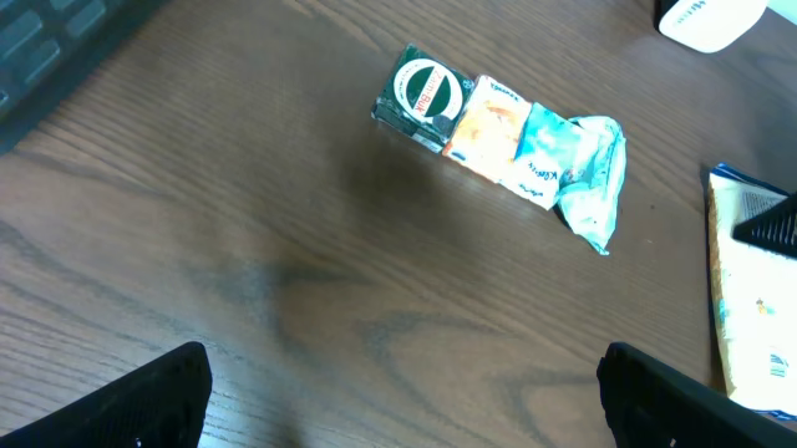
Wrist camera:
**Question:** Is the green pack at pixel 419,105 small enough across to fit a 14 cm opening?
**Answer:** Yes.

